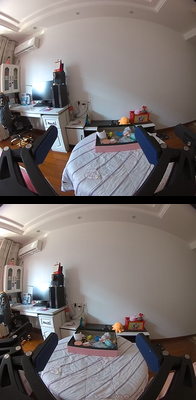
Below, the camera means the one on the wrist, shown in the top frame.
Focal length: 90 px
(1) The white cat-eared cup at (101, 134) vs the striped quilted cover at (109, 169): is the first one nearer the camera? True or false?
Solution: false
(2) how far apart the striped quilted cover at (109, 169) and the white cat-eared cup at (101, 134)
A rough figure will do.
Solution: Around 23 centimeters, point to point.
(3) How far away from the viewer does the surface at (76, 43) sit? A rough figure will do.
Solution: Depth: 157 centimeters.
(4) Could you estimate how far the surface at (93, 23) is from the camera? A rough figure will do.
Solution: Depth: 150 centimeters.
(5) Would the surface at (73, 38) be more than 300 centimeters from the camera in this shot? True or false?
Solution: false
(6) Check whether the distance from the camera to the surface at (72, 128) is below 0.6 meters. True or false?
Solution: false
